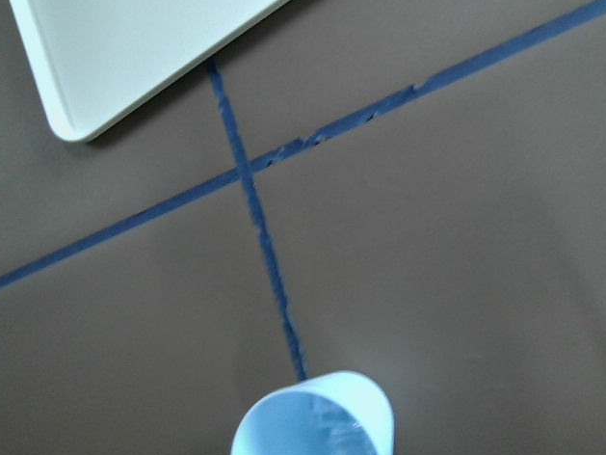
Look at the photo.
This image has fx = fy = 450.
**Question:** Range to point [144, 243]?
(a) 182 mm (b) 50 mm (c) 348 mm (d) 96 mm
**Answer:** (c) 348 mm

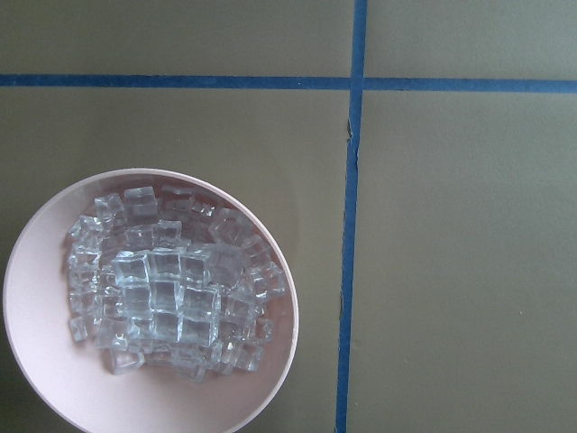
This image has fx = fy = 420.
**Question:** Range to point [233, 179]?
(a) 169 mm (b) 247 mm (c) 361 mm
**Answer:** (c) 361 mm

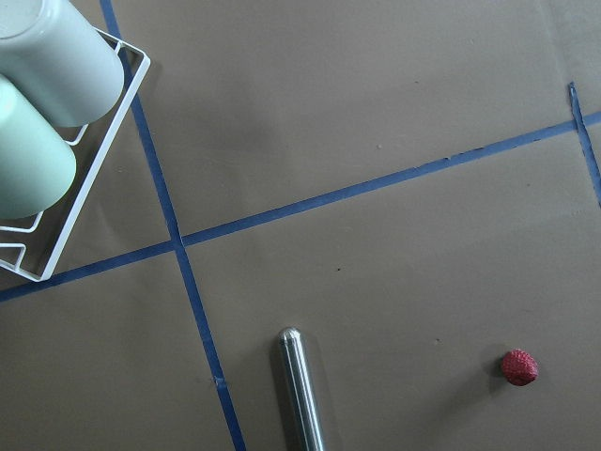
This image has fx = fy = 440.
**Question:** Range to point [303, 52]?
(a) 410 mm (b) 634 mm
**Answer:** (a) 410 mm

